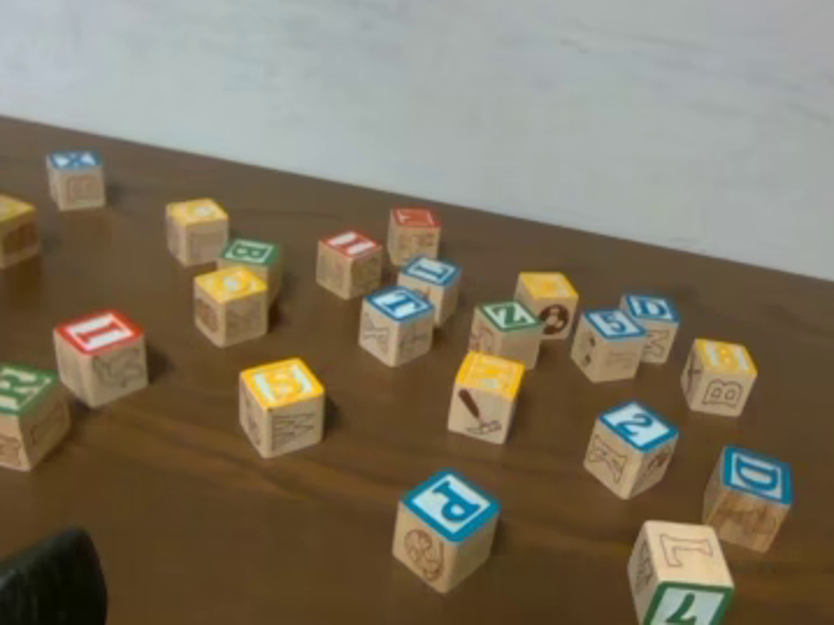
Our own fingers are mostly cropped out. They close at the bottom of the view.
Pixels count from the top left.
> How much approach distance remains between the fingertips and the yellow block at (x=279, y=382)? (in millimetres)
I'd say 229mm.
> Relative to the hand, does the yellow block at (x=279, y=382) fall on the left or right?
The answer is left.
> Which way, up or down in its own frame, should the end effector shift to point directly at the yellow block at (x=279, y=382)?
It's down.
